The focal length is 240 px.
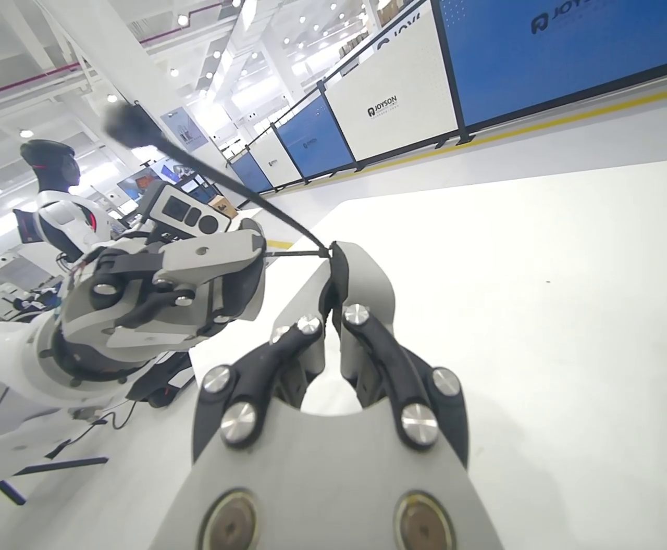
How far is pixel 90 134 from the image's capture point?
13.113ft

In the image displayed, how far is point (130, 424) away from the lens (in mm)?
1510

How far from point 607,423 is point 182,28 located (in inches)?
242.37

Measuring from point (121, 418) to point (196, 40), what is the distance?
5.655 m

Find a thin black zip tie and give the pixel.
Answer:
(234, 185)

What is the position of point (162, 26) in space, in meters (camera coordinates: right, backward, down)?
(-2.979, -3.693, -3.707)

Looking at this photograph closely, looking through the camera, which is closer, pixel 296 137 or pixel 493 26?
pixel 493 26

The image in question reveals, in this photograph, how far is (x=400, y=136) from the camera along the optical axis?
107.64 inches

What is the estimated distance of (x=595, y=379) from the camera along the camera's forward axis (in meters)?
0.177

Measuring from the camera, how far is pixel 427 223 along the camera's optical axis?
43.3 cm

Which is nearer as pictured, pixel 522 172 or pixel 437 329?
pixel 437 329

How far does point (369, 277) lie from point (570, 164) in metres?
1.993

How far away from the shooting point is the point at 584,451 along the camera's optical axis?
155 millimetres

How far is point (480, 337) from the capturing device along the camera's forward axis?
238 millimetres

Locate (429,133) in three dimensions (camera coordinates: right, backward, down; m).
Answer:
(0.884, -2.542, -1.377)

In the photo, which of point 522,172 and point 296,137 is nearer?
point 522,172

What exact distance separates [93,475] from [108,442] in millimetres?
180

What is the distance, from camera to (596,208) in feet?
0.914
